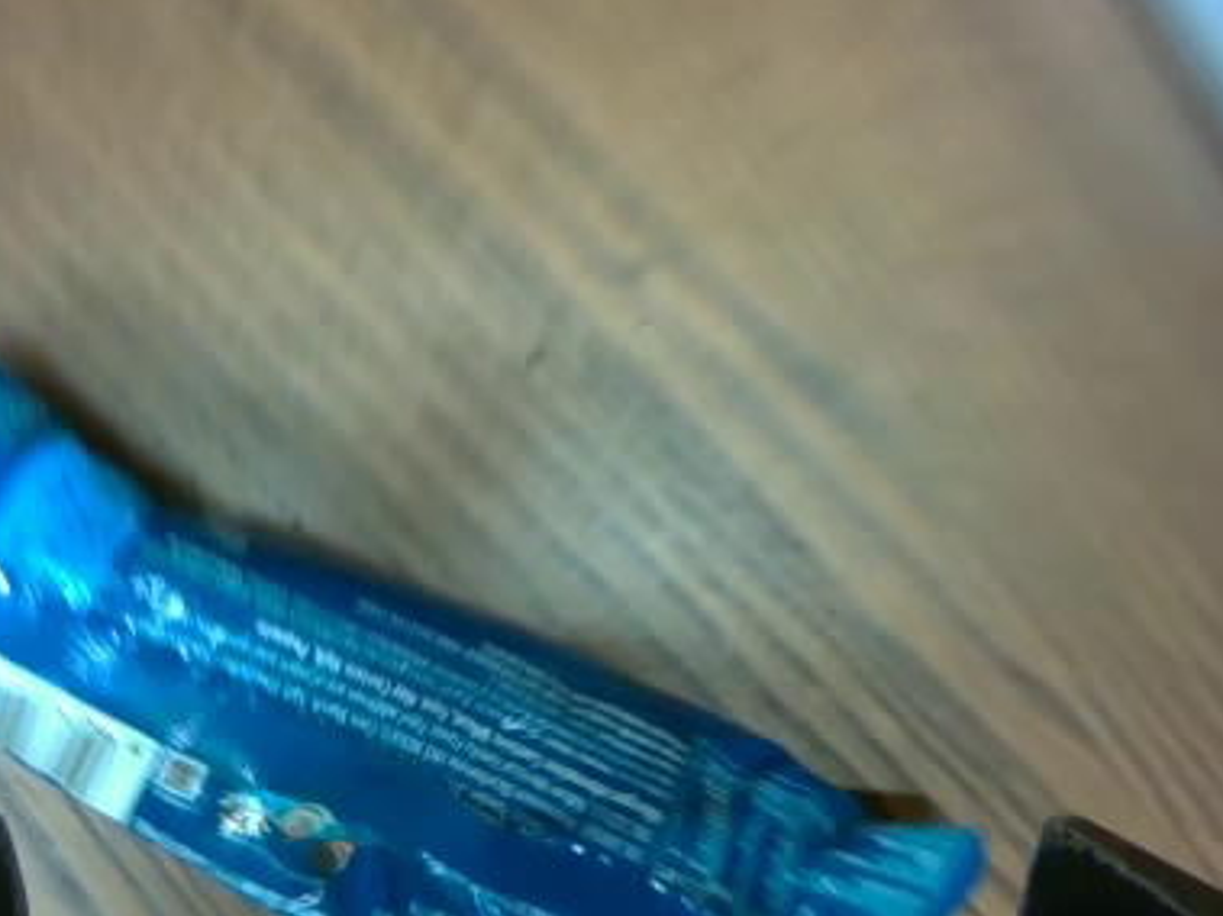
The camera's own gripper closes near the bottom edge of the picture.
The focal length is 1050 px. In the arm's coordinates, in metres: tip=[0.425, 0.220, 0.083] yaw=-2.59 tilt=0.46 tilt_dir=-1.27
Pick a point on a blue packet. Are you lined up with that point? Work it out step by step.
Blue packet: pixel (501, 817)
Spot straight below the gripper: (466, 725)
Offset right in the picture ≈ 0.005 m
Offset up in the picture ≈ -0.013 m
Picture right, in the arm's axes = (cos(yaw), sin(yaw)) = (cos(-2.59), sin(-2.59)) = (-0.852, -0.524)
Picture up, in the arm's axes = (-sin(yaw), cos(yaw)) = (0.524, -0.852)
Move = offset right · picture right + offset up · picture up = 0.005 · (-0.852, -0.524) + (-0.013) · (0.524, -0.852) = (-0.011, 0.008) m
Goal = tip + move = (0.425, 0.220) + (-0.011, 0.008) = (0.414, 0.228) m
Length of the move = √((-0.011)² + 0.008²) = 0.014 m
Lined up (within 0.02 m)? 0.014 < 0.02, so yes
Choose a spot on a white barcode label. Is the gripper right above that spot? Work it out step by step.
White barcode label: pixel (98, 756)
Spot straight below the gripper: (466, 725)
Offset right in the picture ≈ -0.054 m
Offset up in the picture ≈ -0.003 m
Picture right, in the arm's axes = (cos(yaw), sin(yaw)) = (cos(-2.59), sin(-2.59)) = (-0.852, -0.524)
Picture up, in the arm's axes = (-sin(yaw), cos(yaw)) = (0.524, -0.852)
Move = offset right · picture right + offset up · picture up = -0.054 · (-0.852, -0.524) + (-0.003) · (0.524, -0.852) = (0.044, 0.031) m
Goal = tip + move = (0.425, 0.220) + (0.044, 0.031) = (0.469, 0.251) m
Length of the move = √(0.044² + 0.031²) = 0.054 m
Lined up (within 0.02 m)? 0.054 ≥ 0.02, so no
